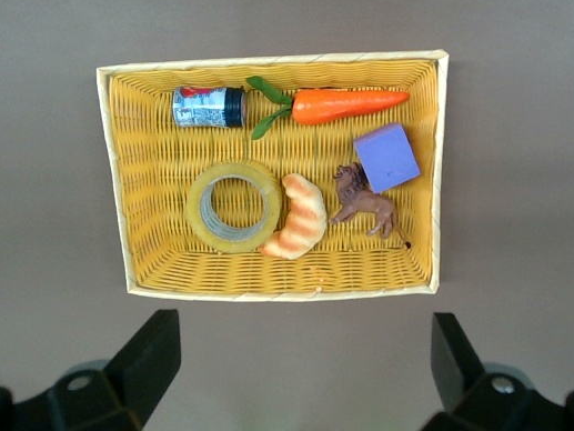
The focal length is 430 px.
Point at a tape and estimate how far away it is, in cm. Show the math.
Position in the image: (228, 239)
Opposite edges: (185, 206), (280, 206)
Size in pixels = 280 − 185 = 95 px
Actual size ≈ 11.2 cm
Distance = focal length × actual size / size in pixels = 430 × 11.2 / 95 = 50.7 cm
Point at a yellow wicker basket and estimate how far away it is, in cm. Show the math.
Position in the image: (155, 156)
Opposite edges: (113, 186), (440, 172)
Size in pixels = √((440 − 113)² + (186 − 172)²) = 327 px
Actual size ≈ 38.1 cm
Distance = focal length × actual size / size in pixels = 430 × 38.1 / 327 = 50.1 cm
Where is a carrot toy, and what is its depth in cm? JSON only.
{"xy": [314, 106], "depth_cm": 50.7}
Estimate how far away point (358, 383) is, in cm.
62.1
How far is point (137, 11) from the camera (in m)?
0.52
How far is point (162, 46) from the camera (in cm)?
52.9
